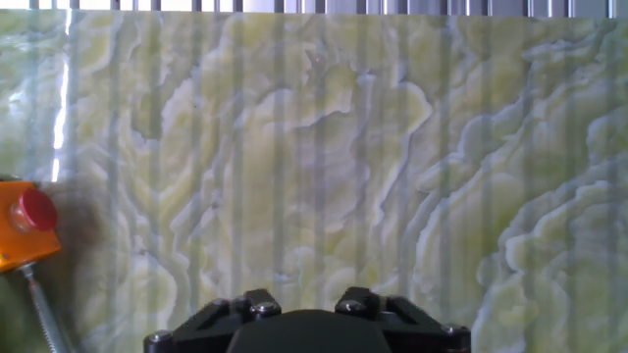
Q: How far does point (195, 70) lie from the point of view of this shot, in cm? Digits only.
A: 41.7
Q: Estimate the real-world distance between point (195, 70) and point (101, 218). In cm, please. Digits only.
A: 16.4
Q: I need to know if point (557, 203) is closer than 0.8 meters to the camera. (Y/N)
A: Y
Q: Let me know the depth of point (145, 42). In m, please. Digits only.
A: 0.419
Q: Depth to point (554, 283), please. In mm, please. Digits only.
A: 405
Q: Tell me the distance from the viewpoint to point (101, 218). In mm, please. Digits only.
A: 416
